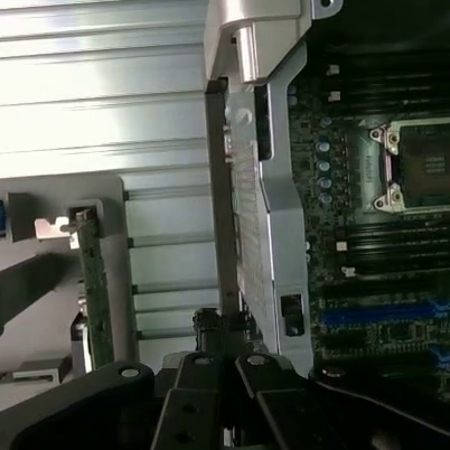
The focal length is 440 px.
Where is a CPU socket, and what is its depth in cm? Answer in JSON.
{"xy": [434, 157], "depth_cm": 35.4}
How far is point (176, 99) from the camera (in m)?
0.368
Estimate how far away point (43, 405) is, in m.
0.087
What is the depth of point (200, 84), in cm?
36.8
